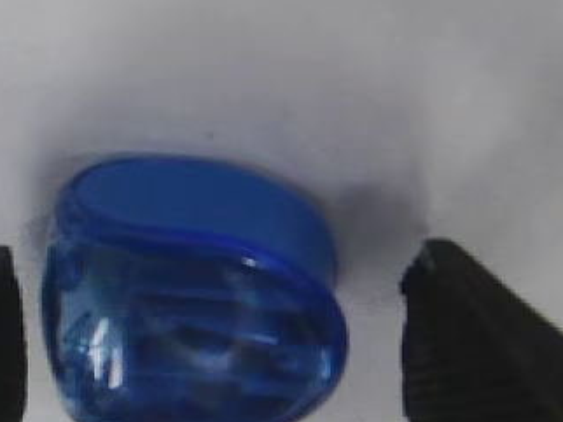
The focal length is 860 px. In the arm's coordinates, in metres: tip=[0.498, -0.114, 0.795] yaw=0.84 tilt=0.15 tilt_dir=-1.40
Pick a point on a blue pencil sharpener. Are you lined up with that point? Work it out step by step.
Blue pencil sharpener: pixel (187, 305)
Going straight down, the gripper lands at: (209, 267)
Gap right in the image ≈ -0.002 m
Gap up in the image ≈ 0.004 m
Image right, in the arm's axes = (cos(yaw), sin(yaw)) = (cos(0.84), sin(0.84)) = (0.667, 0.745)
Image up, in the arm's axes = (-sin(yaw), cos(yaw)) = (-0.745, 0.667)
Move = gap right · image right + gap up · image up = -0.002 · (0.667, 0.745) + 0.004 · (-0.745, 0.667) = (-0.004, 0.001) m
Goal = tip + move = (0.498, -0.114) + (-0.004, 0.001) = (0.494, -0.113) m
Length of the move = √((-0.004)² + 0.001²) = 0.004 m
Lined up (within 0.02 m)? 0.004 < 0.02, so yes
